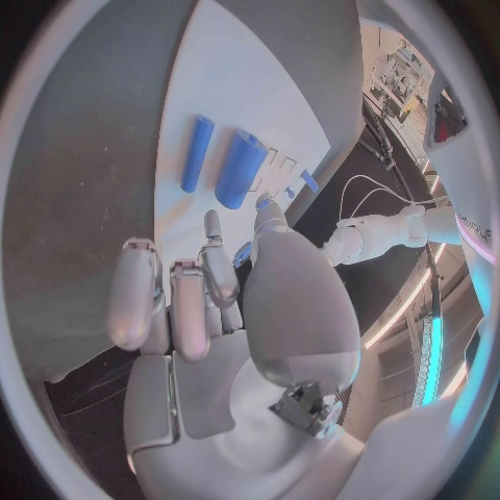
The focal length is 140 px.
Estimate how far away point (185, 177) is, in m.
0.103
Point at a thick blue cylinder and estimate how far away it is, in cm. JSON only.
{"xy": [203, 127], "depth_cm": 8.0}
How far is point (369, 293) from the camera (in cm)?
75.8
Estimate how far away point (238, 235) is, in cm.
30.5
